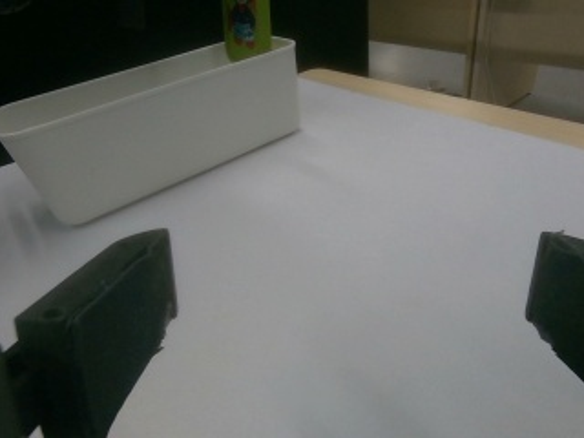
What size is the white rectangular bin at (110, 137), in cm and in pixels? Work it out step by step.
Physical size ≈ 25.2 cm
Opposite edges: (22, 170), (295, 91)
Size in pixels = √((295 - 22)² + (170 - 91)²) = 284 px
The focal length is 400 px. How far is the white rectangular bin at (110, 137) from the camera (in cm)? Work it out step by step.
Depth = focal length · physical size / size in pixels = 400 · 25.2 / 284 = 35.5 cm
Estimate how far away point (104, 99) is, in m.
0.40
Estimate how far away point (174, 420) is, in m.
0.20
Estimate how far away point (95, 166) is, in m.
0.33
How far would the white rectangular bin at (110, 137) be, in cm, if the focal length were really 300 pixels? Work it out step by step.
Depth = focal length · physical size / size in pixels = 300 · 25.2 / 284 = 26.6 cm
